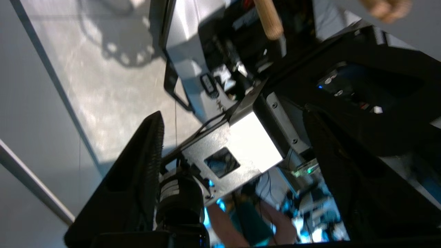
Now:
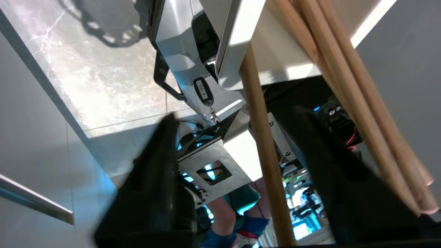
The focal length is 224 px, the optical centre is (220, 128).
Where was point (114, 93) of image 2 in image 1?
[127, 114]
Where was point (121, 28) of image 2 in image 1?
[136, 49]
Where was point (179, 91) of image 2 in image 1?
[187, 102]
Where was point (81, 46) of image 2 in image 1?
[100, 66]
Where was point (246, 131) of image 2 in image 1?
[252, 112]
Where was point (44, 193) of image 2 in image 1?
[52, 191]
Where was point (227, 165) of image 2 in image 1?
[235, 154]
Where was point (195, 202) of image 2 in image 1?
[203, 195]
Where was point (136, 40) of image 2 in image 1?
[148, 60]
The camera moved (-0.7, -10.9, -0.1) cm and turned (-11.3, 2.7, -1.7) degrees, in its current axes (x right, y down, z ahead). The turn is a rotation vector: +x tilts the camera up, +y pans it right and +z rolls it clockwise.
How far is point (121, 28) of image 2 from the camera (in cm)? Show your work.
In image 1: (136, 49)
Lens distortion: small
Corrected for the turn = (136, 49) rotated by (11.3, -2.7, 1.7) degrees = (118, -10)
Shift in y = -10 - 28 = -38 px
Pixels from centre = -10 - 128 = -138 px
Depth = (focal length * move down - pixels from centre * move ahead) / shift = (224 * (-10.9) - (-138) * (-0.1)) / (-38) = (-2441.6 - 13.8) / (-38) = -2455.4 / (-38) = 64.6 cm
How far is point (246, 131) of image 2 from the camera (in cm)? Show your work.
In image 1: (252, 112)
Lens distortion: small
Corrected for the turn = (252, 112) rotated by (11.3, -2.7, 1.7) degrees = (243, 67)
Shift in y = 67 - 131 = -64 px
Pixels from centre = 67 - 128 = -61 px
Depth = (focal length * move down - pixels from centre * move ahead) / shift = (224 * (-10.9) - (-61) * (-0.1)) / (-64) = (-2441.6 - 6.1) / (-64) = -2447.7 / (-64) = 38.2 cm
